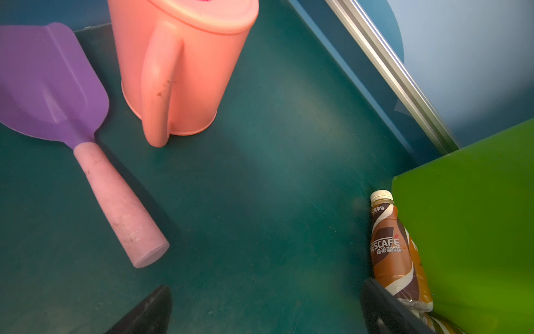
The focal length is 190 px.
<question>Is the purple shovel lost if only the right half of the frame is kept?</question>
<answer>yes</answer>
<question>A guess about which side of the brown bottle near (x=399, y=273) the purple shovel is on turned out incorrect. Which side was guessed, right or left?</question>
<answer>right</answer>
